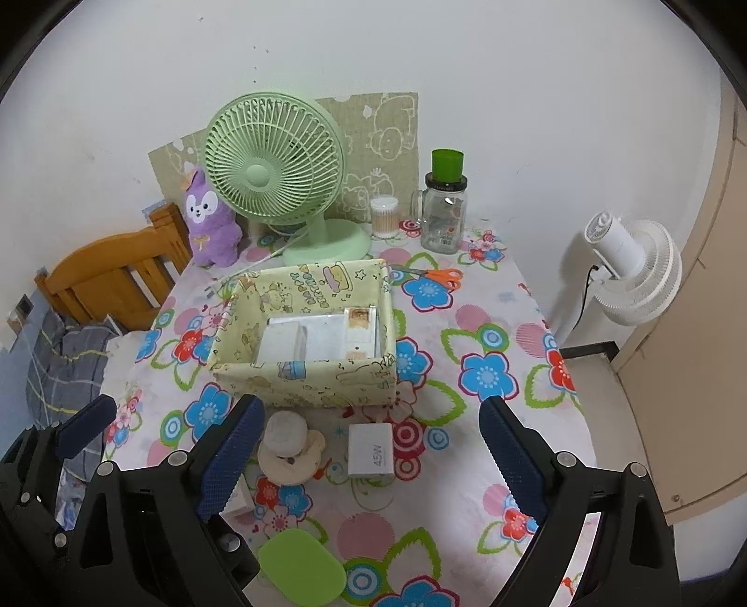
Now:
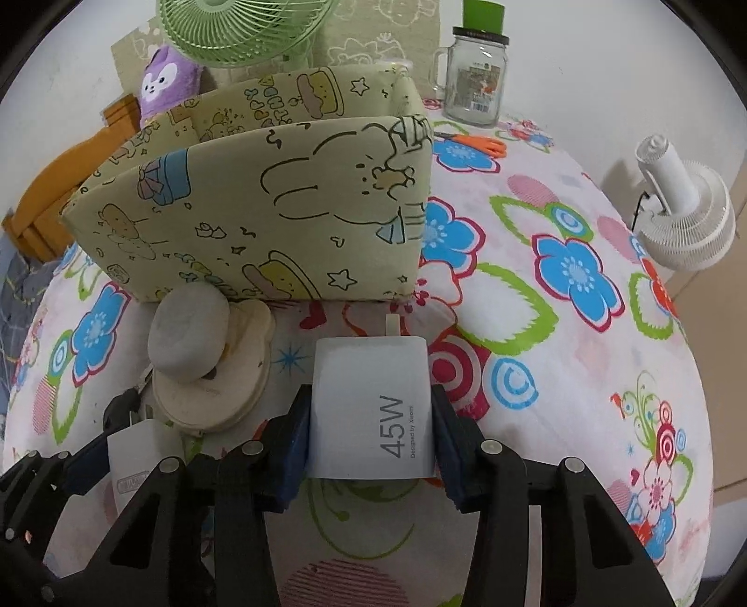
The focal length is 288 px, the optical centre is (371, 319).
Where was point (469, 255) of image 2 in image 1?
[423, 375]
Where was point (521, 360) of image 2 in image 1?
[443, 428]
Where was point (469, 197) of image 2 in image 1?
[428, 333]
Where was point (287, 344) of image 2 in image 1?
[337, 425]
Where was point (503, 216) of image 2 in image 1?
[446, 345]
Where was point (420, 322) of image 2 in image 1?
[396, 413]
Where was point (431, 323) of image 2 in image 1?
[401, 413]
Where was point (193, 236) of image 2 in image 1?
[300, 388]
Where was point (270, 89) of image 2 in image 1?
[307, 274]
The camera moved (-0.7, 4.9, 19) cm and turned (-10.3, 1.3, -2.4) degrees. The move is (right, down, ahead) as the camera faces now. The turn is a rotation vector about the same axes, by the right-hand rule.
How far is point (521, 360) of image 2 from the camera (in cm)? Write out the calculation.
In image 1: (443, 428)
Lens distortion: too large to triangulate
Depth by eye: about 13.3 cm
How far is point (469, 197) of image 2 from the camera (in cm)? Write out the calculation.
In image 1: (428, 333)
Lens distortion: too large to triangulate
Depth by eye: about 20.4 cm
